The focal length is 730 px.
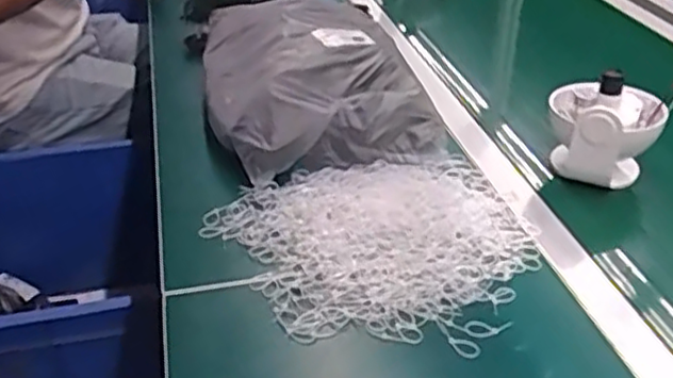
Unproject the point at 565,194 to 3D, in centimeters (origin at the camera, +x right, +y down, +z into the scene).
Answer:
(25.6, 0.6, 81.3)

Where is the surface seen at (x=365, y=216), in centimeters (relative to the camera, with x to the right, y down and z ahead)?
(2.8, 2.6, 69.2)

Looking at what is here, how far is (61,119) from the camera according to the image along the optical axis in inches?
51.78

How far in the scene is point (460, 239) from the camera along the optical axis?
2.210 ft

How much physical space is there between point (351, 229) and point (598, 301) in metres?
0.304

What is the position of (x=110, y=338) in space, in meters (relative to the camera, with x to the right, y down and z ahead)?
(-0.282, 0.186, 0.901)

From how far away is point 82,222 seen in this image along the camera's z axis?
1.258 m

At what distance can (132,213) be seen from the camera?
128.2 centimetres

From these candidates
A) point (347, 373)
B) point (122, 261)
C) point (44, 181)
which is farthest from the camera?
point (122, 261)

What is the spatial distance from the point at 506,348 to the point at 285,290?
0.190 m

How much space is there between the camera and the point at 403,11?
1390 mm

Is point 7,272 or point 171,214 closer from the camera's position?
point 171,214

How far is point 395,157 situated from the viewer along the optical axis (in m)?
0.795

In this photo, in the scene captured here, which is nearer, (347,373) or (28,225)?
(347,373)

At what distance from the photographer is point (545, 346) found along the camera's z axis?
57.4 cm

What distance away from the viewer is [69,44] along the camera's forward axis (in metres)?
1.361

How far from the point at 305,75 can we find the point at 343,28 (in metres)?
0.129

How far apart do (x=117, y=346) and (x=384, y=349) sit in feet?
1.534

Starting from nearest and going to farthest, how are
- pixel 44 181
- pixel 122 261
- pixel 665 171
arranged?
pixel 665 171 < pixel 44 181 < pixel 122 261

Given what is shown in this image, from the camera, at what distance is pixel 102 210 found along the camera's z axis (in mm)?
1262

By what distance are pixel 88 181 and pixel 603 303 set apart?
0.837 meters

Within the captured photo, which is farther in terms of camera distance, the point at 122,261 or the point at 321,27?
the point at 122,261

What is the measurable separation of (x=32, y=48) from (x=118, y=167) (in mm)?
260
